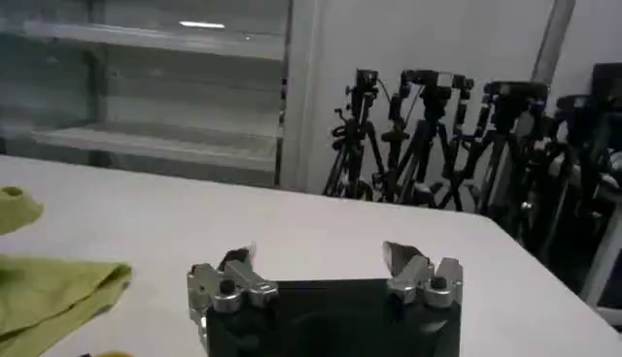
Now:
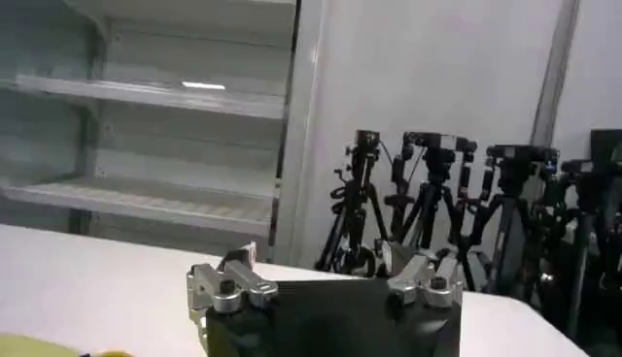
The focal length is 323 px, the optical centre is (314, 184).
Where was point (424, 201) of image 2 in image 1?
[420, 137]
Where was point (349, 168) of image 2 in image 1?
[348, 107]
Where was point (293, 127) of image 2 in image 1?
[294, 68]
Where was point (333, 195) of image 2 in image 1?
[334, 133]
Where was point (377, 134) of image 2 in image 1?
[376, 73]
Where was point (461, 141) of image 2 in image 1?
[458, 78]
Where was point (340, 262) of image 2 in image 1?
[341, 195]
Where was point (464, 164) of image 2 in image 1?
[460, 101]
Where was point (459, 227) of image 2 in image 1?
[452, 163]
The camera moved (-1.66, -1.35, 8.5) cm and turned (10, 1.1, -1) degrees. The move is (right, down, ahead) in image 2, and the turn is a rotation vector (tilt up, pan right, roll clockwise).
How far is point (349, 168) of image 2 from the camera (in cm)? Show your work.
In image 1: (348, 107)
Lens distortion: small
With the camera's turn undone = (348, 107) rotated by (-10, -1.1, 1) degrees = (342, 165)
Parallax in x = 342 - 349 = -7 px, too small to triangulate
Depth by eye ≈ 115.2 cm
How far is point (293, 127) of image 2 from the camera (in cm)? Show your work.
In image 1: (294, 68)
Lens distortion: small
With the camera's turn undone = (294, 68) rotated by (-10, -1.1, 1) degrees = (290, 128)
Parallax in x = 290 - 293 = -3 px, too small to triangulate
Depth by eye ≈ 87.1 cm
